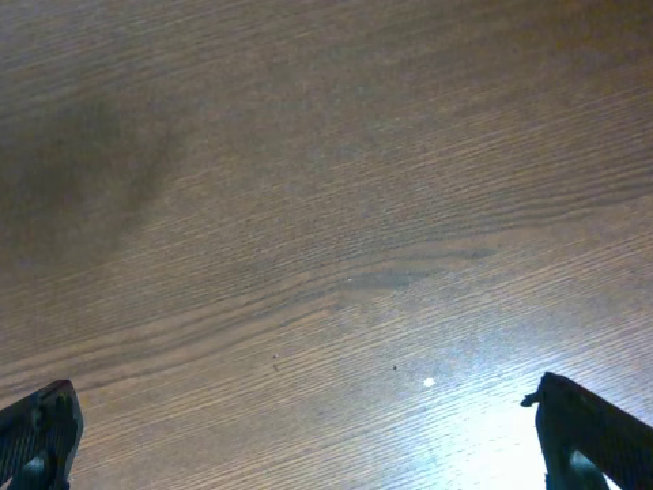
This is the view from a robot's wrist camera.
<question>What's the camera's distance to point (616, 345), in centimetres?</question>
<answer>28.6 cm</answer>
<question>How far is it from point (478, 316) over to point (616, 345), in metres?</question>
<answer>0.090 m</answer>
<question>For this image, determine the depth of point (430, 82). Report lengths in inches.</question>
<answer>11.4 in</answer>
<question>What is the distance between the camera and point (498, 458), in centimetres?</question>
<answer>26.8 cm</answer>
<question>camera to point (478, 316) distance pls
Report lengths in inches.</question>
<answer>10.8 in</answer>
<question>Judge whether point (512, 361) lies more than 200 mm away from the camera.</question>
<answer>yes</answer>
